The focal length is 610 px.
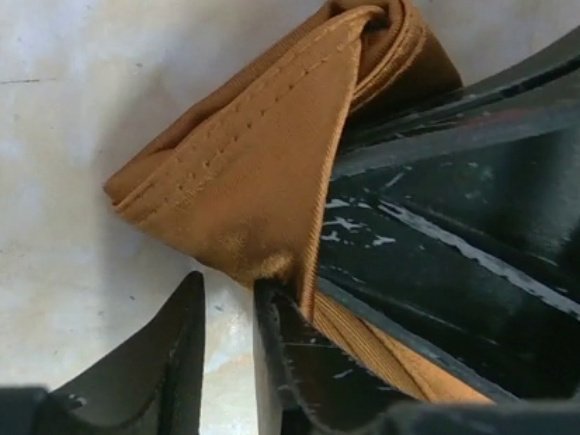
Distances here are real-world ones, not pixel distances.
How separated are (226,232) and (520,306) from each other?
6.3 centimetres

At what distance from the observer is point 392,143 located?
0.12m

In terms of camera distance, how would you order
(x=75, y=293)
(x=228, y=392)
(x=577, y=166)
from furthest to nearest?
1. (x=228, y=392)
2. (x=75, y=293)
3. (x=577, y=166)

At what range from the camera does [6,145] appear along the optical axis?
12.3cm

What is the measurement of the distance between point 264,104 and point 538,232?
0.199 feet

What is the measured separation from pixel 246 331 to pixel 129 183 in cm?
5.4

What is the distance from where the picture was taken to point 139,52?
0.13m

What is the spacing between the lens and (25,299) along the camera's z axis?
134 millimetres

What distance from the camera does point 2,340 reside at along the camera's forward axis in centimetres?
13.4

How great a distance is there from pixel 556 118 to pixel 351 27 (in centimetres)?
4.3

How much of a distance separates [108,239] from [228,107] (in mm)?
42

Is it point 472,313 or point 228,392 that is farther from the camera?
point 228,392

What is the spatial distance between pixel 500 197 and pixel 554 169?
0.01 m

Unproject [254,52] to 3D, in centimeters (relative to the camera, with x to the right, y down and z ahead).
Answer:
(-0.9, -3.9, 14.2)

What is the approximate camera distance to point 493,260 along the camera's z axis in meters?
0.13

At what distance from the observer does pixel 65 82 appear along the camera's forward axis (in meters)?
0.12

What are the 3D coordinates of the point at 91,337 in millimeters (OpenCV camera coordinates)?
(-48, 29, 144)

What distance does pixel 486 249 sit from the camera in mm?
127

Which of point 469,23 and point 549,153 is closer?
point 549,153

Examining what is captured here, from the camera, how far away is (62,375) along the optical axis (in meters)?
0.14

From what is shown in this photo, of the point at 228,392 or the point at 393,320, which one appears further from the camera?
the point at 228,392

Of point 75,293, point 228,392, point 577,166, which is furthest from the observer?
point 228,392

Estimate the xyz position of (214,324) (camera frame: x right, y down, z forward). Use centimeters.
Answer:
(-2.0, 2.8, 15.8)
